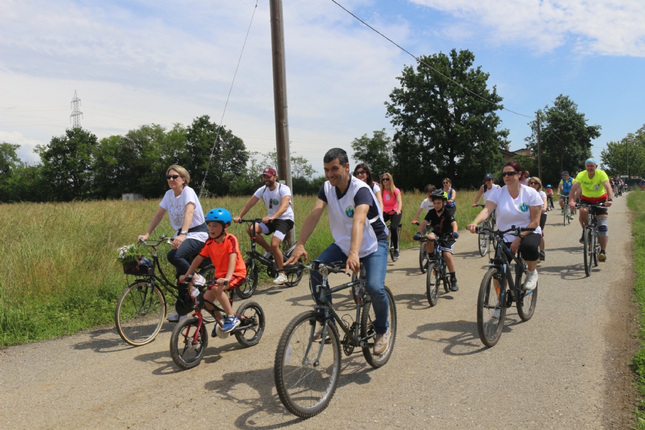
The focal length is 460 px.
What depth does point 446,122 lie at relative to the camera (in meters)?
48.7

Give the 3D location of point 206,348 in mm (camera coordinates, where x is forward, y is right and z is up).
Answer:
(4520, -1152, -1317)

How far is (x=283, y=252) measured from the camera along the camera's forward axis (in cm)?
918

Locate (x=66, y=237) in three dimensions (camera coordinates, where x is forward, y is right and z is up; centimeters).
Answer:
(834, -468, -42)

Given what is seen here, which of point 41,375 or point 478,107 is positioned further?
point 478,107

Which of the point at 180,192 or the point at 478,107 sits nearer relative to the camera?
the point at 180,192

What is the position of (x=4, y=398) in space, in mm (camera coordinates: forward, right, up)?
(3770, -2630, -1511)

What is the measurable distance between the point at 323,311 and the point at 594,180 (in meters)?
7.77

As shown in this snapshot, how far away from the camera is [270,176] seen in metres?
7.67

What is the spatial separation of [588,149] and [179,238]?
65835 mm

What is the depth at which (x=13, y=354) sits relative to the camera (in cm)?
479

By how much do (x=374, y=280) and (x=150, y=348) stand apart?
2.67 meters

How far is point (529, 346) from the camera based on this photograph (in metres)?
4.70

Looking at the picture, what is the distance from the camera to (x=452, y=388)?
372cm

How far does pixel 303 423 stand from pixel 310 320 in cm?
71

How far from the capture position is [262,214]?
14180 mm

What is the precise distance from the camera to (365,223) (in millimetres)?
3953

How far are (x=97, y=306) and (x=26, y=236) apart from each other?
3.31 m

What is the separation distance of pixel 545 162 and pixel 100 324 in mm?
64975

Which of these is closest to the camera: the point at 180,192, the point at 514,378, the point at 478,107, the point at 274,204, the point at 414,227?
the point at 514,378

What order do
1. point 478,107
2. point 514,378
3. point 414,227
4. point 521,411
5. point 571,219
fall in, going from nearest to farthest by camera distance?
point 521,411 < point 514,378 < point 414,227 < point 571,219 < point 478,107

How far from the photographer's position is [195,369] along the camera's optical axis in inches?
168

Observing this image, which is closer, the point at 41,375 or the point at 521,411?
the point at 521,411
